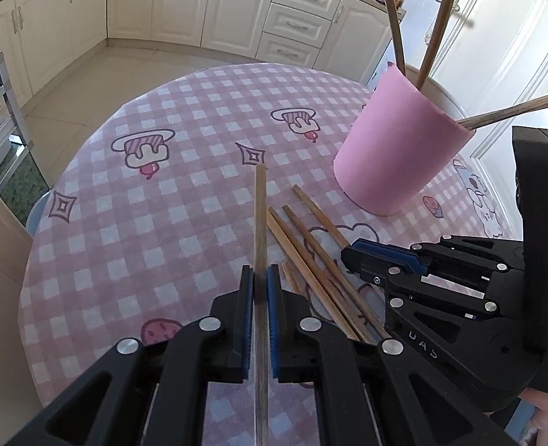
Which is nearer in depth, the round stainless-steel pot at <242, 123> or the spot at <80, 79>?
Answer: Not in view.
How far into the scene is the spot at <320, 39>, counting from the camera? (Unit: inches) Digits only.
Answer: 54.7
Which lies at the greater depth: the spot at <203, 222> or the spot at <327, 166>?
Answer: spot at <327, 166>
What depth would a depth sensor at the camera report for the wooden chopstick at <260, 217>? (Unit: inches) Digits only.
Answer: 5.7
